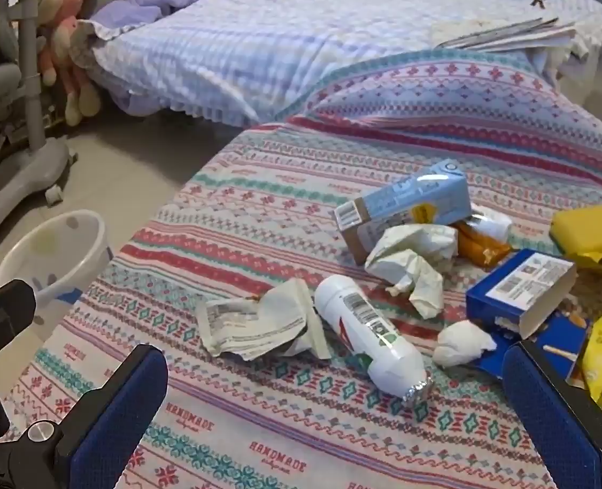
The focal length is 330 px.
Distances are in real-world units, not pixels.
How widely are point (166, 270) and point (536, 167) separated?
49.2 cm

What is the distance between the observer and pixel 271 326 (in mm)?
300

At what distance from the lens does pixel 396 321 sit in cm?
28.5

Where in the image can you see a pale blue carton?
(407, 203)

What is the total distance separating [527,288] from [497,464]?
13.7 cm

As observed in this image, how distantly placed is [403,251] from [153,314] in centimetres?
24.8

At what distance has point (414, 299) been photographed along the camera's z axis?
277 millimetres

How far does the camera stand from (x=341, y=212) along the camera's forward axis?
1.046 feet

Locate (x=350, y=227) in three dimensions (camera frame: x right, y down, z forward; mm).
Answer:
(44, -15, 305)

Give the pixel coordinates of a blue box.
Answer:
(519, 288)

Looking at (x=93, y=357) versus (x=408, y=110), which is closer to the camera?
(x=93, y=357)

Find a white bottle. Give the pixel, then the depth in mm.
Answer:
(369, 336), 244 mm

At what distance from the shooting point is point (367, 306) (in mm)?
267

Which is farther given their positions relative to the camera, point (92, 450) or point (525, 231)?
point (525, 231)

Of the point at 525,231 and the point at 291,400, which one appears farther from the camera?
the point at 525,231

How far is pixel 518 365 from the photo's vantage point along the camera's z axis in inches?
3.25

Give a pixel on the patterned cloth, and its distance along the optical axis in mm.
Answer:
(284,443), 219 mm

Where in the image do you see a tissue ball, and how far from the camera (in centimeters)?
(463,342), 23.1 centimeters

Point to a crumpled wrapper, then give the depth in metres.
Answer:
(257, 320), 0.307 metres

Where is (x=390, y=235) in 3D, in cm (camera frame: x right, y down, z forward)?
(7.7, -0.8, 29.6)

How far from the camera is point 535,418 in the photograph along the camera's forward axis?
70 mm

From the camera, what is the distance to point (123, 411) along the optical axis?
0.243 ft

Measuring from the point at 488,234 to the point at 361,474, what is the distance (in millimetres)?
248
